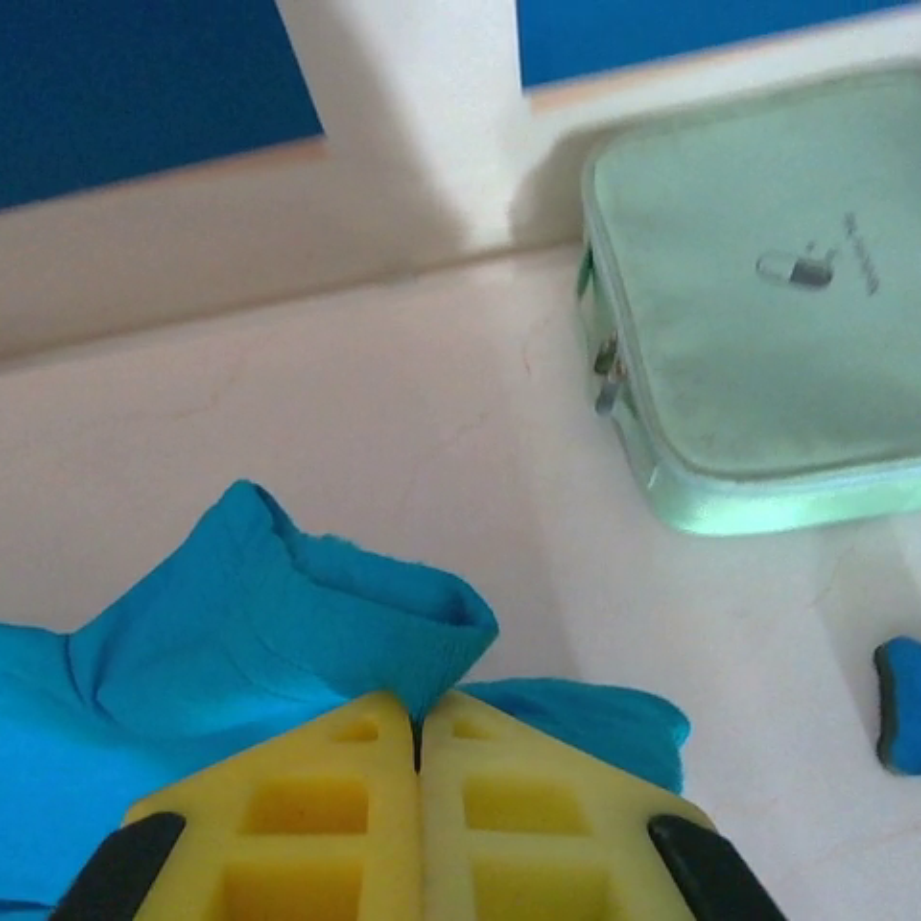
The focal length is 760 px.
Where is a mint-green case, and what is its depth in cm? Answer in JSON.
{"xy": [793, 365], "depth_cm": 39.8}
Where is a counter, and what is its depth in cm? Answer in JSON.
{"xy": [275, 423], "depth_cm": 54.6}
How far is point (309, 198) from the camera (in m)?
0.515
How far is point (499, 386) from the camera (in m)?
0.523
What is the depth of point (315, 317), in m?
0.577
